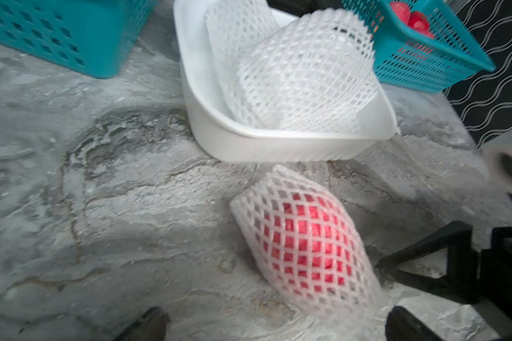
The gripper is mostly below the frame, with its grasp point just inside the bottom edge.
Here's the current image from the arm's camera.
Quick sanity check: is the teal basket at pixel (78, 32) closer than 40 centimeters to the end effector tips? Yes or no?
Yes
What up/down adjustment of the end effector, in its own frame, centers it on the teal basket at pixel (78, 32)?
Up: 11.0 centimeters
